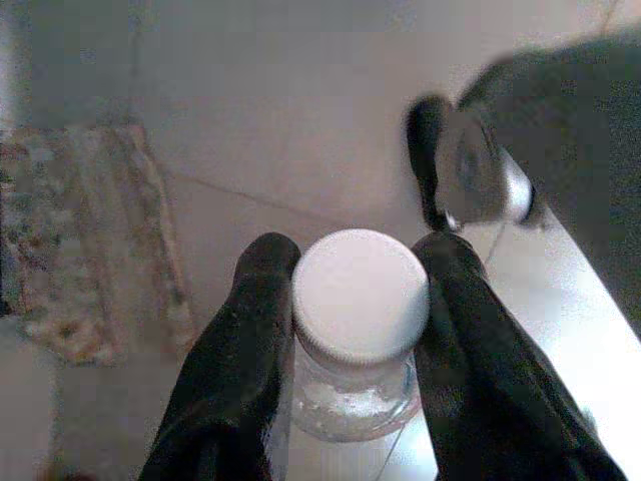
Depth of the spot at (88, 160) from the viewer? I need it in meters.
~0.574 m

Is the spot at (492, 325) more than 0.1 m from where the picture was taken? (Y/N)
N

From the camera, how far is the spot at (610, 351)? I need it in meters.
~0.654 m

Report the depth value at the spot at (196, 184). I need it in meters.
~0.586 m

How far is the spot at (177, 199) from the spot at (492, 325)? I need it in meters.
~0.587 m

